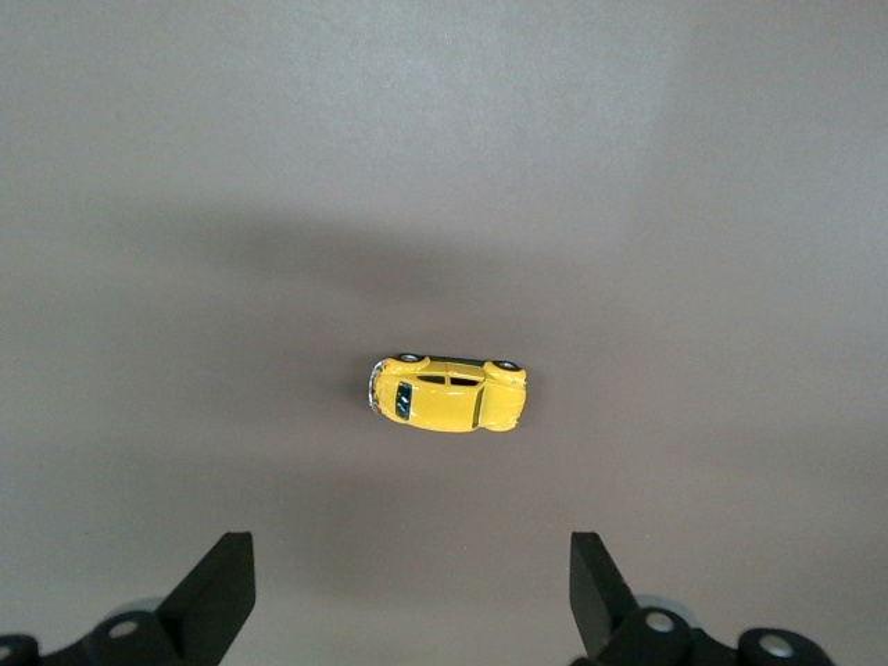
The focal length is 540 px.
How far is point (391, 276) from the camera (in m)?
0.358
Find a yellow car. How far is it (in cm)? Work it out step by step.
Position in the image: (446, 394)
Edges: (369, 388), (525, 400)
Apparent span = sqrt((525 - 369)**2 + (400 - 388)**2) = 156 px
Real span ~ 10.8 cm
Distance = focal length * real span / apparent span = 540 * 10.8 / 156 = 37.4 cm
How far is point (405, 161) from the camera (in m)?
0.334
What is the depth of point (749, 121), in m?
0.346
